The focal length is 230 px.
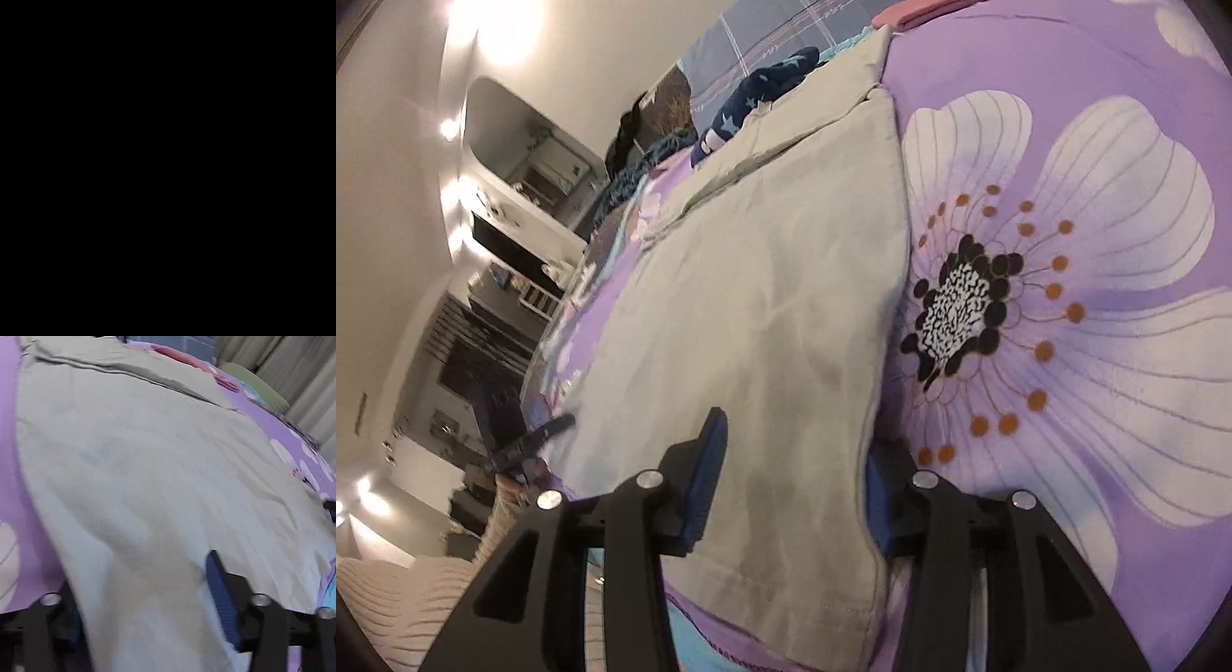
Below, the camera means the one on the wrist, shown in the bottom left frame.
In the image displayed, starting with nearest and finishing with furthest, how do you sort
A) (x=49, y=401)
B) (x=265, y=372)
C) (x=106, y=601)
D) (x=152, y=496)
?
(x=106, y=601)
(x=152, y=496)
(x=49, y=401)
(x=265, y=372)

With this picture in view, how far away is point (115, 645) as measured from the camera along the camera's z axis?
0.253 feet

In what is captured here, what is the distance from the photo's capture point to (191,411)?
1.018ft

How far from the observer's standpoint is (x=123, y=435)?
0.18m

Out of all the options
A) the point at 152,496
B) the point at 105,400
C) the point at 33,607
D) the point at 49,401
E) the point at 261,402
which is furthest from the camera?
the point at 261,402

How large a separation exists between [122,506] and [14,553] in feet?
0.21

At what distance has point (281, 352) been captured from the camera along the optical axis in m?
1.20

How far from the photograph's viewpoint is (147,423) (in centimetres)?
21.8

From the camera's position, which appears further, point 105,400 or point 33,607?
point 105,400

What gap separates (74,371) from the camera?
0.764ft

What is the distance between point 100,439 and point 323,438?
4.790 feet

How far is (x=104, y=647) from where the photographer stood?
7.4cm

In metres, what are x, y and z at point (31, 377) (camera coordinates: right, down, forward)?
(-0.141, -0.131, 0.186)

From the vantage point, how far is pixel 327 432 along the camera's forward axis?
3.707 feet

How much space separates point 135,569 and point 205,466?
13.5 centimetres

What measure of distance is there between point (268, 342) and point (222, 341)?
35.3 centimetres

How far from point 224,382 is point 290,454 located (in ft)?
1.03

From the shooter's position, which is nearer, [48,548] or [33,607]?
[33,607]

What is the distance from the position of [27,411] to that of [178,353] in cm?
66.7

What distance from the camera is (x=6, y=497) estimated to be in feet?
0.34

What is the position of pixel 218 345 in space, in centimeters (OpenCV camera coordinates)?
(38.6, -116.3, 140.6)

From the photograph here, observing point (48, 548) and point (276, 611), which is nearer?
point (276, 611)

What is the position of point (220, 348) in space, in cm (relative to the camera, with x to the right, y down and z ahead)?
(40.8, -117.1, 144.2)
